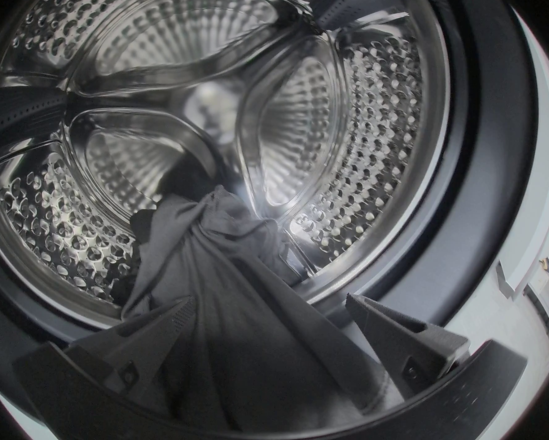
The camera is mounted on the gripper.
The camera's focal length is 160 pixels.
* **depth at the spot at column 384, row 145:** 22 centimeters
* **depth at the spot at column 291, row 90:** 22 centimeters
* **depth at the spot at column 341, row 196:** 29 centimeters
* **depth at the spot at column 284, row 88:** 21 centimeters
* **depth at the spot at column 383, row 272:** 11 centimeters
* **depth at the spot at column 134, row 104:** 14 centimeters
